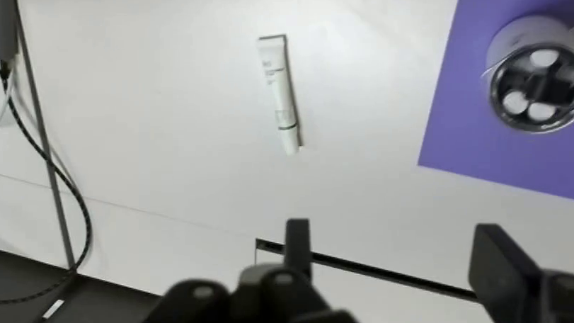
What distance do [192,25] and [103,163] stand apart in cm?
27.5

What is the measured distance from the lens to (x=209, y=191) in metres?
0.750

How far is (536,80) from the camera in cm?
45.6

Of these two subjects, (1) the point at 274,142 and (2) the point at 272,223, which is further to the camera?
(2) the point at 272,223

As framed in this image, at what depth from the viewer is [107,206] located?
2.710 feet

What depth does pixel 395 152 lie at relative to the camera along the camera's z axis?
633mm

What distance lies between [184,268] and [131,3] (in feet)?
1.365

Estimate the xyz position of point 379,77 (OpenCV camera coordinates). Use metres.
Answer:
(0.105, -0.095, 0.595)

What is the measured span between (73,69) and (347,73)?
37.7 cm

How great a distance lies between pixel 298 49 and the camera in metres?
0.608

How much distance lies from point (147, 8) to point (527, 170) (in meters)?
0.488

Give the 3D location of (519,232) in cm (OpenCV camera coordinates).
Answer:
(28.9, 8.9, 63.4)

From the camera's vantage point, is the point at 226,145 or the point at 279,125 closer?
the point at 279,125

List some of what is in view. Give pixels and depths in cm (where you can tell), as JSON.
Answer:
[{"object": "slim white tube", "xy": [279, 87], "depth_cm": 62.0}, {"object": "black cable", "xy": [88, 219]}, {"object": "cup", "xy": [513, 42], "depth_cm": 46.3}]

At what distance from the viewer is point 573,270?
2.084 ft

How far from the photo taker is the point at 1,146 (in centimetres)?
83.1

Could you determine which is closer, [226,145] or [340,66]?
[340,66]

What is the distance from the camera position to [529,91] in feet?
1.517
